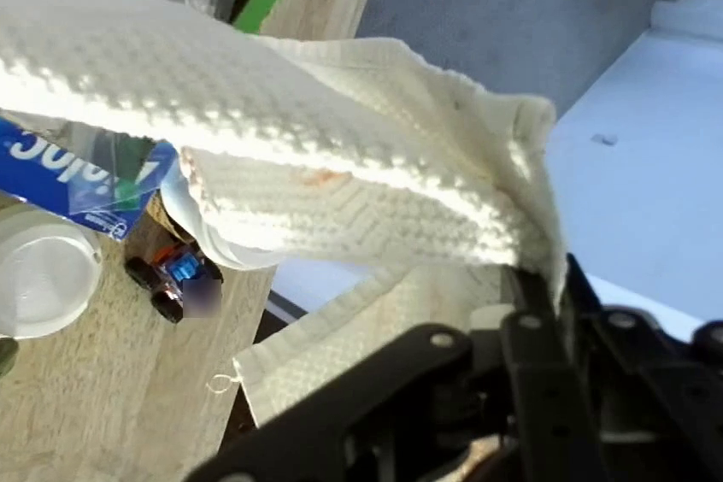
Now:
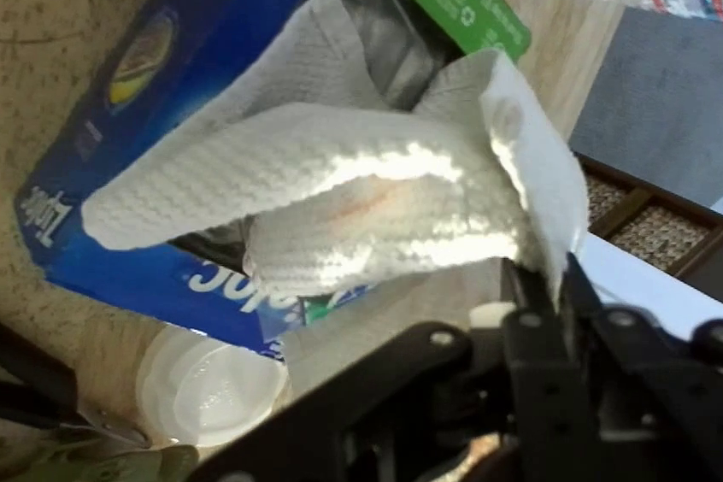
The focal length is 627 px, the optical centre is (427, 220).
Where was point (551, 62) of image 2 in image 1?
[318, 9]
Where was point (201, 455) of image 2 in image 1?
[21, 346]
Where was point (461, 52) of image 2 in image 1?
out of view
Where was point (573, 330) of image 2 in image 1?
on the gripper
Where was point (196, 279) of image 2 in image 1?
[16, 147]
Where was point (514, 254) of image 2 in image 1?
moved
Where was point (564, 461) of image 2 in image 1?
on the gripper
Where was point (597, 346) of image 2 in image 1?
on the gripper
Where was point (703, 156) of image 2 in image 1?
hidden
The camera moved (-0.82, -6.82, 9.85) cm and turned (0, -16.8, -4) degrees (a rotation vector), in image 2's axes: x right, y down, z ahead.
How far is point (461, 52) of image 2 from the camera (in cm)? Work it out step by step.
In image 1: out of view, so can't triangulate
Estimated depth: about 27.9 cm
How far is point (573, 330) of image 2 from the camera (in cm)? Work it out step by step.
In image 1: it moves with the camera, so can't triangulate
Estimated depth: about 13.9 cm
